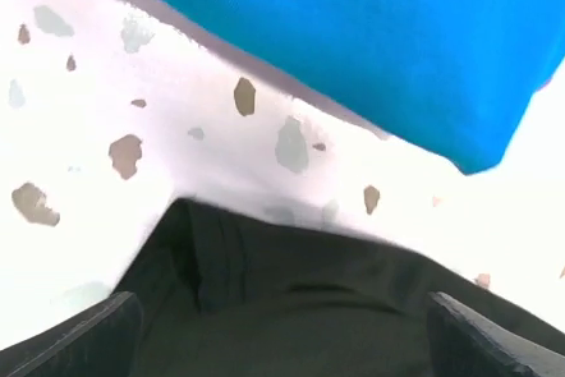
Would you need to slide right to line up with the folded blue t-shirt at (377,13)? Yep.
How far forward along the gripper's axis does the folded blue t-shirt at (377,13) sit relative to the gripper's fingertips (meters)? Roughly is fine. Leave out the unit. 0.04
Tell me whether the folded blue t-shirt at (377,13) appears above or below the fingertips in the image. Above.
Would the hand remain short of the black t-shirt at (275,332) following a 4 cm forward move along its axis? Nope.
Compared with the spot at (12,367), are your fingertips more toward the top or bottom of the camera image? Top.
